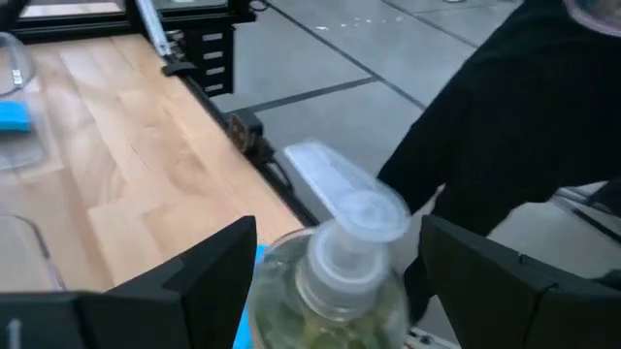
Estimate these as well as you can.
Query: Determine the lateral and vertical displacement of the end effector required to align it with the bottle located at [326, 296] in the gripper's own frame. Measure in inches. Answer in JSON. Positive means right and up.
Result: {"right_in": -0.2, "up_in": -0.5}
